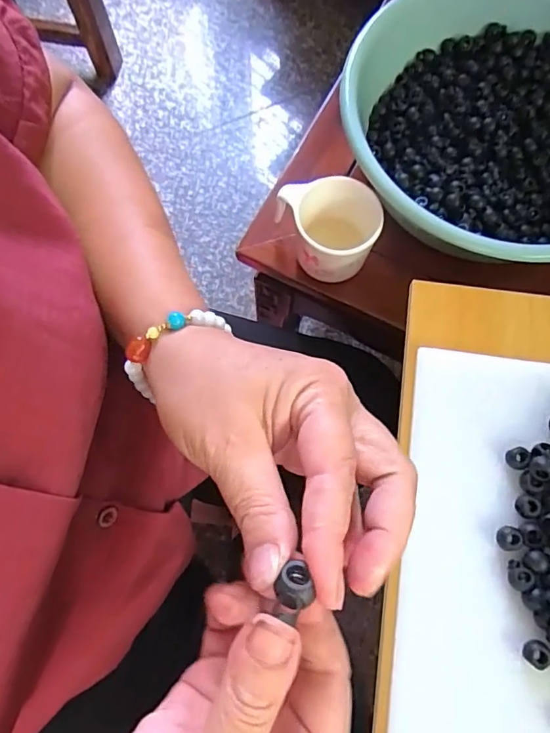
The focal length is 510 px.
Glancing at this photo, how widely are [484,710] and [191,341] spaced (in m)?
0.30

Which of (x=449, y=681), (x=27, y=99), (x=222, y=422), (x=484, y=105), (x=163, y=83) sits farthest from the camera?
(x=163, y=83)

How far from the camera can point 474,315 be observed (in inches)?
16.26

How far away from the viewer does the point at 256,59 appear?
1.23 metres

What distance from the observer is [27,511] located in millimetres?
216

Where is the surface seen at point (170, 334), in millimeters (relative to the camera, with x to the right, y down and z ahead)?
(-48, -15, 235)

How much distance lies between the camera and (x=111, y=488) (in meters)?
0.29

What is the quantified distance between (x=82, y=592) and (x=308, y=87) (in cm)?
118.6

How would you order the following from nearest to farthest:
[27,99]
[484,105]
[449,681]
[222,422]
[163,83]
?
[222,422] < [27,99] < [449,681] < [484,105] < [163,83]

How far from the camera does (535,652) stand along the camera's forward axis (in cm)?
31.6

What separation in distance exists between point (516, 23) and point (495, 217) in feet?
0.85

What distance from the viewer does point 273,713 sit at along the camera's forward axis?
16.3cm

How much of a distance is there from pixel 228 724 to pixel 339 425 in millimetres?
105

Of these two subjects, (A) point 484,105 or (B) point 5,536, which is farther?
(A) point 484,105

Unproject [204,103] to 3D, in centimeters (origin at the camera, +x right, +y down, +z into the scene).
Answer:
(-16.5, -61.6, 118.4)

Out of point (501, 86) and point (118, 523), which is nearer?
point (118, 523)

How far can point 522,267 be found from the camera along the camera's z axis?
48.4cm

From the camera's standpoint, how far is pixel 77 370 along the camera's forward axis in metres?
0.23

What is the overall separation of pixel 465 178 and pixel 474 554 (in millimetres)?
347

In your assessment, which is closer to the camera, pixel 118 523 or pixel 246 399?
pixel 246 399

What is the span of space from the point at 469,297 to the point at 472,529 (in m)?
0.18

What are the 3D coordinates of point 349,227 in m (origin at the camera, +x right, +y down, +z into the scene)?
(0.075, -0.140, 0.510)

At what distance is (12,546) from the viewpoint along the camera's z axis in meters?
0.21
